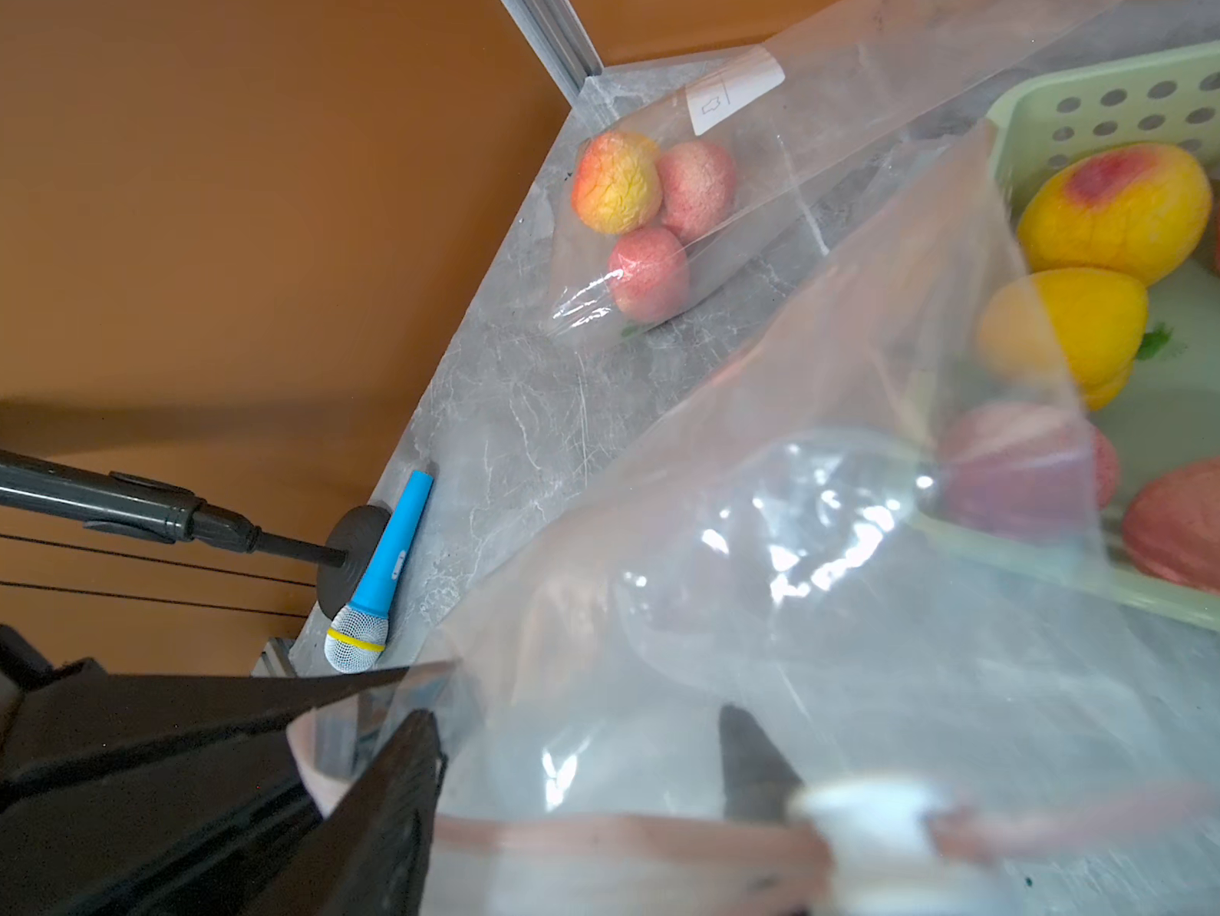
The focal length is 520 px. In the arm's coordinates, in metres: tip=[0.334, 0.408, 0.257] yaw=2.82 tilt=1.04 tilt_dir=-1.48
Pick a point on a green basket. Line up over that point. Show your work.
Green basket: at (1071, 107)
Going straight down, the gripper lands at: (832, 723)
Offset right in the image: about 0.165 m
Offset up in the image: about 0.246 m
Image right, in the arm's axes = (cos(yaw), sin(yaw)) = (cos(2.82), sin(2.82)) = (-0.949, 0.316)
Image up, in the arm's axes = (-sin(yaw), cos(yaw)) = (-0.316, -0.949)
Move = offset right * image right + offset up * image up = 0.165 * (-0.949, 0.316) + 0.246 * (-0.316, -0.949) = (-0.234, -0.181) m
Target = tip + move = (0.334, 0.408) + (-0.234, -0.181) = (0.100, 0.227) m
Length of the move = sqrt((-0.234)^2 + (-0.181)^2) = 0.296 m
Lined up before moving (within 0.02 m)? 0.296 >= 0.02, so no
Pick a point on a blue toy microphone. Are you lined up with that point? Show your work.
Blue toy microphone: at (360, 623)
Going straight down, the gripper lands at: (832, 723)
Offset right in the image: about -0.362 m
Offset up in the image: about 0.067 m
Image right, in the arm's axes = (cos(yaw), sin(yaw)) = (cos(2.82), sin(2.82)) = (-0.949, 0.316)
Image up, in the arm's axes = (-sin(yaw), cos(yaw)) = (-0.316, -0.949)
Move = offset right * image right + offset up * image up = -0.362 * (-0.949, 0.316) + 0.067 * (-0.316, -0.949) = (0.322, -0.178) m
Target = tip + move = (0.334, 0.408) + (0.322, -0.178) = (0.656, 0.230) m
Length of the move = sqrt(0.322^2 + (-0.178)^2) = 0.368 m
Lined up (within 0.02 m)? 0.368 >= 0.02, so no
